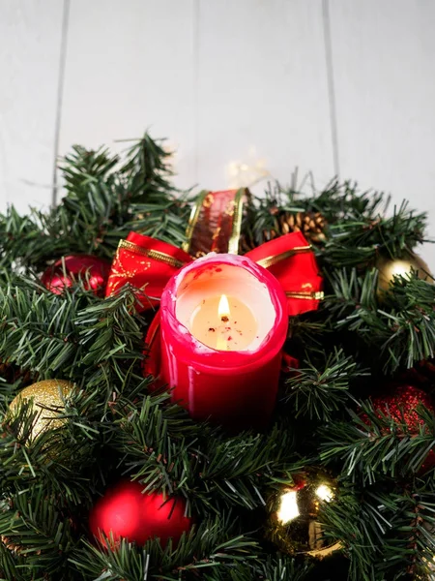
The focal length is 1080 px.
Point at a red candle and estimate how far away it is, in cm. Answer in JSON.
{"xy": [224, 340], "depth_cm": 61.6}
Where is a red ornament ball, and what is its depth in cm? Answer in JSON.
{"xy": [137, 515], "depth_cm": 58.4}
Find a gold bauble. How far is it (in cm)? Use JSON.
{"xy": [301, 515], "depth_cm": 60.3}
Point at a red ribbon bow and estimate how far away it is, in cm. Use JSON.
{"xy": [224, 219], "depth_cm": 71.0}
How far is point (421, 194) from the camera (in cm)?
96.6
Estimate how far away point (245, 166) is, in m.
0.970
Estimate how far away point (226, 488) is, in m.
0.602
